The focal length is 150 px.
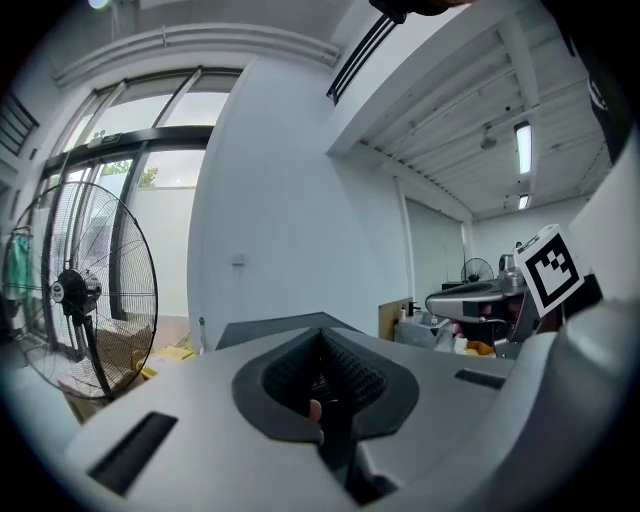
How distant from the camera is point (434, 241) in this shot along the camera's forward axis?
8.816ft

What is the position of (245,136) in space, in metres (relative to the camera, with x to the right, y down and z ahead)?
(-0.739, -1.166, 1.176)

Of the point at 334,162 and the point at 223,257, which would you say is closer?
the point at 223,257

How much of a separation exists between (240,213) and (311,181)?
2.462 ft

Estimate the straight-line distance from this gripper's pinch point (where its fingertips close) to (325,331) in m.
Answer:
0.008

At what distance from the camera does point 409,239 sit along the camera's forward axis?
1.98 metres

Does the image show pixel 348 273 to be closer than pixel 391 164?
Yes

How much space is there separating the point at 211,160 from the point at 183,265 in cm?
97.5

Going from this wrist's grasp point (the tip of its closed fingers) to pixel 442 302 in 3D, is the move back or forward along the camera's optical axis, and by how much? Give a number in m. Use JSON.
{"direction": "forward", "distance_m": 0.054}

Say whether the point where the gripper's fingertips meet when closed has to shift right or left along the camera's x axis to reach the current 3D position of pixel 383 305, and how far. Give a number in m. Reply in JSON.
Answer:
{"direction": "right", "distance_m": 0.723}

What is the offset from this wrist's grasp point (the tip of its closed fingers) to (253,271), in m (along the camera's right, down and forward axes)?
(-0.529, 0.079, 1.005)

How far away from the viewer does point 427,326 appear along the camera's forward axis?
4.231 ft

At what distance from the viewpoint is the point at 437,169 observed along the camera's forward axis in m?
2.08

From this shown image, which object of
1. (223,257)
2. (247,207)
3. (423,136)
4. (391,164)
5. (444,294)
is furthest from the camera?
(391,164)

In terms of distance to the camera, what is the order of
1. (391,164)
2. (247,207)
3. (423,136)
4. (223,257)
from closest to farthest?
1. (223,257)
2. (247,207)
3. (423,136)
4. (391,164)

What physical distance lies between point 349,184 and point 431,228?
223.8 centimetres

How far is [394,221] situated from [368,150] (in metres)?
1.04

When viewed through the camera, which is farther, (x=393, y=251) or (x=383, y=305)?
(x=393, y=251)

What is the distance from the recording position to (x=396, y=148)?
5.721 feet

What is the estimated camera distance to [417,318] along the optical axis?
1576mm

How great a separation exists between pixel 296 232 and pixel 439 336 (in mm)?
1765

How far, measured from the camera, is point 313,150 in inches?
58.18

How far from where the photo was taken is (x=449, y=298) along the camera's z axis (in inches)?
6.19

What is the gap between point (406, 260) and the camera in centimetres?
193.5

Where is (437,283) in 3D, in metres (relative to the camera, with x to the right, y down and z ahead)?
(2.359, 0.587, 2.582)

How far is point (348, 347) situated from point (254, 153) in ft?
5.37

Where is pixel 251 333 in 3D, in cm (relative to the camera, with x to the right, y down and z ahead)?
(-35.4, 40.6, 68.5)
